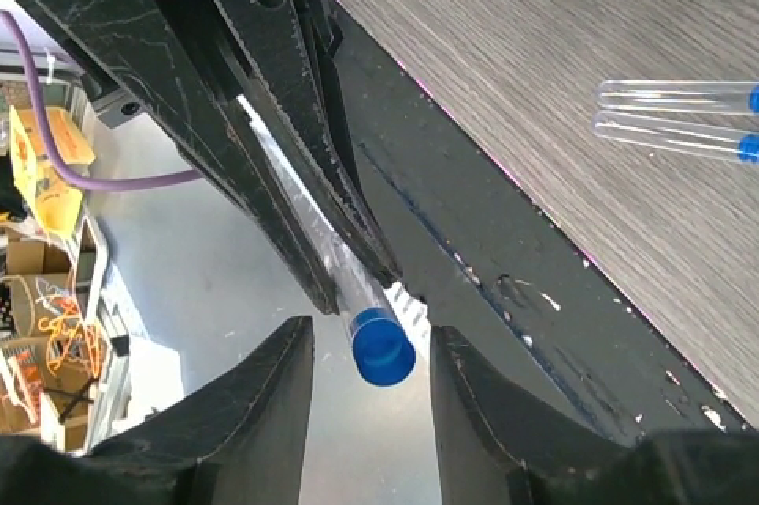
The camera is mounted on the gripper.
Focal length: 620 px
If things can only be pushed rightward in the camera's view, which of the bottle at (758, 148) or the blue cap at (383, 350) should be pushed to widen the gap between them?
the bottle
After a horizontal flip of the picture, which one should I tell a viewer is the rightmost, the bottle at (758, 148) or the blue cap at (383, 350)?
the blue cap
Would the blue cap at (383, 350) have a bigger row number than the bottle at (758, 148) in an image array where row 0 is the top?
yes
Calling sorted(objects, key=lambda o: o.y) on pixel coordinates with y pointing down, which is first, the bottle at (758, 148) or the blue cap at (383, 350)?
the bottle
